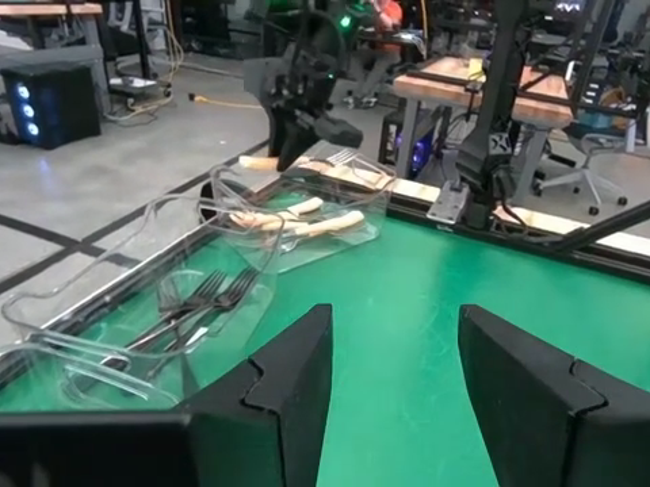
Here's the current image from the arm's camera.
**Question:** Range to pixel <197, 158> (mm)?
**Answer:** Approx. 3039 mm

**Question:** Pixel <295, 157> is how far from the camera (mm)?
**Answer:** Approx. 560 mm

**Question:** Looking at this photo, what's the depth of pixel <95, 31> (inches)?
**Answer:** Approx. 129.0 in

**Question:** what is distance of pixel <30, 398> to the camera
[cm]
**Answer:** Approx. 41.7 cm

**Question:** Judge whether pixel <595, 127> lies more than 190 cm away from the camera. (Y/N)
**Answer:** Y

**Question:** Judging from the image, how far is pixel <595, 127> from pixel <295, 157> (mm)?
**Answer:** Approx. 2766 mm

